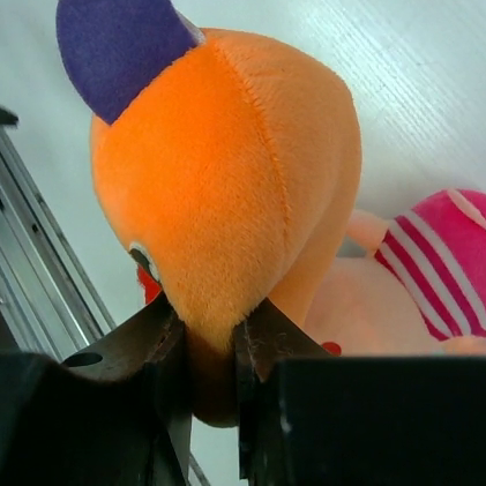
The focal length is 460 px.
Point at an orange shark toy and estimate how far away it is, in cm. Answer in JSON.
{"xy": [226, 148], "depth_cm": 9.9}
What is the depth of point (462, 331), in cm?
24.5
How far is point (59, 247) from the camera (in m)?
0.466
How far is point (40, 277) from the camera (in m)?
0.475
